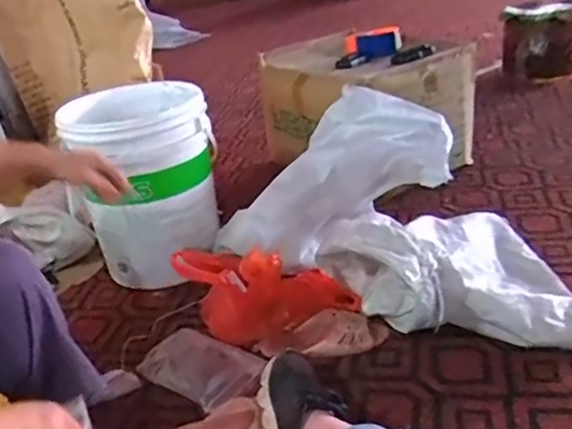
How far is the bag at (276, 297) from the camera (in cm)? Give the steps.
Opposite edges: (172, 256), (361, 307)
Physical size ≈ 35.2 cm
Size in the image = sqrt((361 - 172)^2 + (307 - 256)^2) = 196 px
Focal length ≈ 580 px
Distance = focal length * physical size / size in the image = 580 * 35.2 / 196 = 104.2 cm
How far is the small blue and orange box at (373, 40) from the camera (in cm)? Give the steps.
Opposite edges: (346, 49), (401, 37)
Physical size ≈ 15.3 cm
Size in the image = sqrt((401 - 346)^2 + (49 - 37)^2) = 56 px
Distance = focal length * physical size / size in the image = 580 * 15.3 / 56 = 158.5 cm
